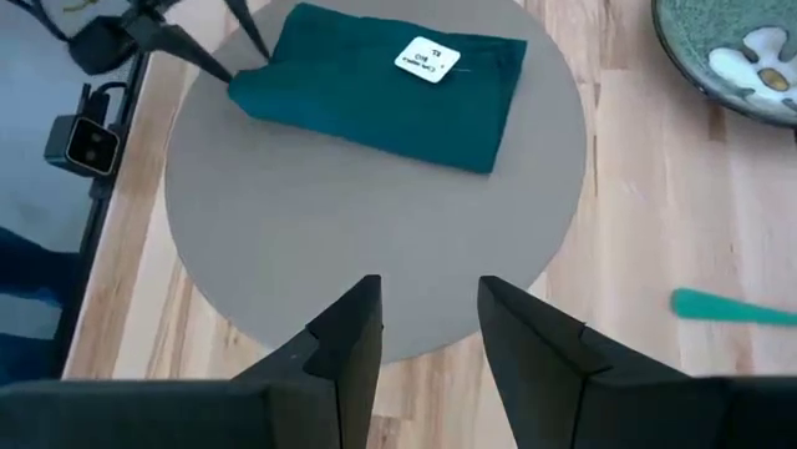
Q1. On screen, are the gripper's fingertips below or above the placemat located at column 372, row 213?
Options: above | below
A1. below

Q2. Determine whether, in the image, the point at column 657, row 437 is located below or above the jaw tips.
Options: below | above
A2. below

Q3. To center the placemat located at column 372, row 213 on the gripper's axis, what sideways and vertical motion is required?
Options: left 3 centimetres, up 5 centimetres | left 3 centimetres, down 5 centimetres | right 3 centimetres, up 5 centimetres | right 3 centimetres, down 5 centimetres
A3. left 3 centimetres, down 5 centimetres

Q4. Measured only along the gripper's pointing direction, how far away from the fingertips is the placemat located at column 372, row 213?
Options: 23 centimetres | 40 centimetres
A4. 23 centimetres

